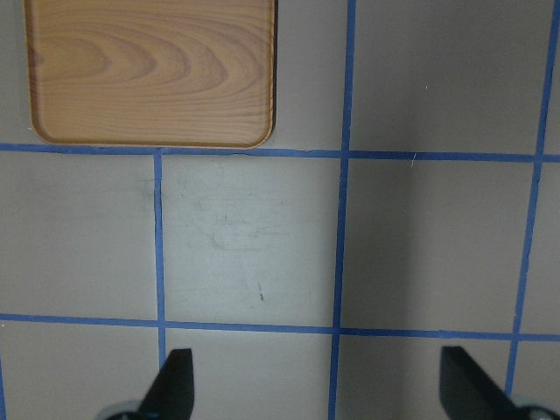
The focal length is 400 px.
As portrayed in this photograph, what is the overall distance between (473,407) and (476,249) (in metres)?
0.450

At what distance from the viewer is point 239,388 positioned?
0.571 meters

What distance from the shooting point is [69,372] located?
577mm

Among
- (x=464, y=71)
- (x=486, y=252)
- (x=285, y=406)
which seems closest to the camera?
(x=464, y=71)

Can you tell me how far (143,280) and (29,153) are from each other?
0.730ft

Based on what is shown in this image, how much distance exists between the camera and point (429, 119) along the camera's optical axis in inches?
19.79

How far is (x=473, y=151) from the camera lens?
507 mm

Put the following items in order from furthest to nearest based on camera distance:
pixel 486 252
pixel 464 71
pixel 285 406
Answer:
pixel 285 406
pixel 486 252
pixel 464 71

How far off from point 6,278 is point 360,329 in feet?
1.614

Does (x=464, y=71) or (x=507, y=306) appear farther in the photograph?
(x=507, y=306)

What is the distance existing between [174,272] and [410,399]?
372 mm

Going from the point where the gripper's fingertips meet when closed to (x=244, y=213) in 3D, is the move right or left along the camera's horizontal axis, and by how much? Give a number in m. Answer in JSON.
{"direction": "left", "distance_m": 0.063}

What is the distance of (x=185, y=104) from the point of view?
20.08 inches

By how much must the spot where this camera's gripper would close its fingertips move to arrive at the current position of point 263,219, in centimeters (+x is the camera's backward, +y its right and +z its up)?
(-37.1, -3.8, 4.5)

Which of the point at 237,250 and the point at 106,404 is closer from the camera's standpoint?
the point at 237,250

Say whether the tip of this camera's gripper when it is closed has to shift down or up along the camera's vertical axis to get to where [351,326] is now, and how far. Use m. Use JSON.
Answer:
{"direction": "down", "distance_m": 0.101}

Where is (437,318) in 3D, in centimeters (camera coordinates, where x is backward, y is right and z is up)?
(-54.3, 20.6, -14.6)

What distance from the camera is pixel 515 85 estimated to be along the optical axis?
492 millimetres

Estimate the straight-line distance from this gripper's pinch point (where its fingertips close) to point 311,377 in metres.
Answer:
0.441

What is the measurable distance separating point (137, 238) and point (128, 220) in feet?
0.090

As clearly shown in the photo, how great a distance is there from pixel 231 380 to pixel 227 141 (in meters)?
0.332

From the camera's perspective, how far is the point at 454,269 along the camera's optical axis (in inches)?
20.94

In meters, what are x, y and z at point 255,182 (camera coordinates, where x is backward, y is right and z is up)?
(-0.524, -0.037, 0.035)

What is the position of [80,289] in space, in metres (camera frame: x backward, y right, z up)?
(-0.556, -0.279, -0.110)

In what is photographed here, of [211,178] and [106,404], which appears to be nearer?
[211,178]

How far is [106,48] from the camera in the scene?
50.2cm

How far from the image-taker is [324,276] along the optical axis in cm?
54.1
